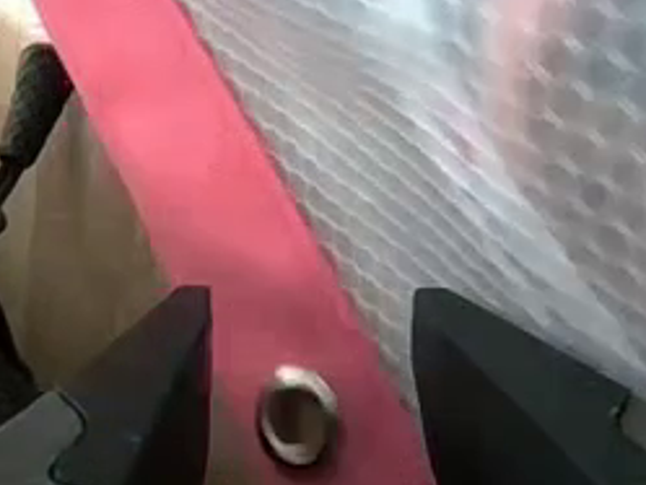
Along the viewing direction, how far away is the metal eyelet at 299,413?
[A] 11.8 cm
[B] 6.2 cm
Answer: [A]
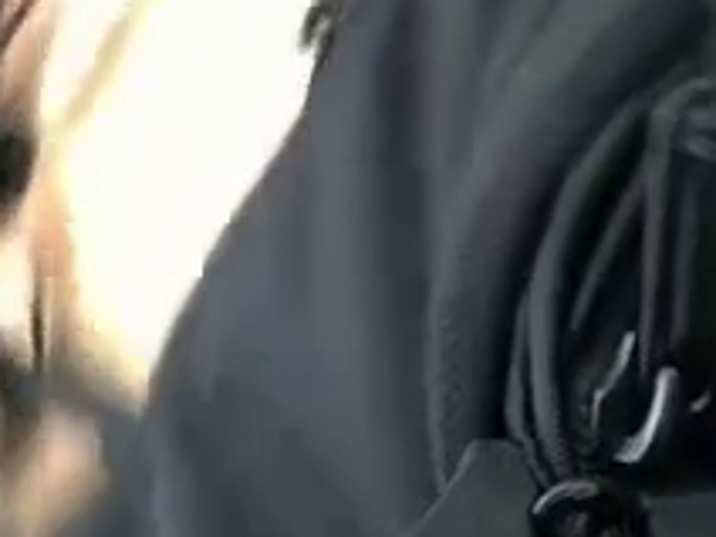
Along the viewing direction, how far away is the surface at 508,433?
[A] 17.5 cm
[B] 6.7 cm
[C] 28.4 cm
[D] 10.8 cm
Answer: [D]
